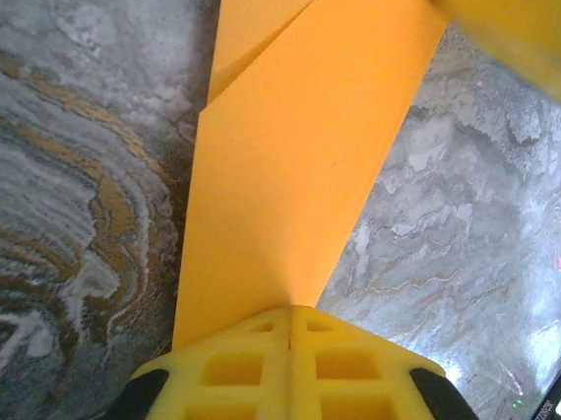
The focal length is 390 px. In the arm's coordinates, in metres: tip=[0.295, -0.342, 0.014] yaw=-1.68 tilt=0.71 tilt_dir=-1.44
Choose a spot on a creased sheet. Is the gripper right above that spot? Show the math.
Creased sheet: at (295, 145)
Spot straight below the gripper: (282, 327)
Gap right in the image ≈ -0.001 m
Gap up in the image ≈ 0.046 m
Image right, in the arm's axes = (cos(yaw), sin(yaw)) = (cos(-1.68), sin(-1.68)) = (-0.109, -0.994)
Image up, in the arm's axes = (-sin(yaw), cos(yaw)) = (0.994, -0.109)
Move = gap right × image right + gap up × image up = -0.001 × (-0.109, -0.994) + 0.046 × (0.994, -0.109) = (0.046, -0.004) m
New position = tip + move = (0.295, -0.342) + (0.046, -0.004) = (0.341, -0.346) m
Distance to move = √(0.046² + (-0.004)²) = 0.046 m
Lined up (within 0.02 m)? 0.046 ≥ 0.02, so no
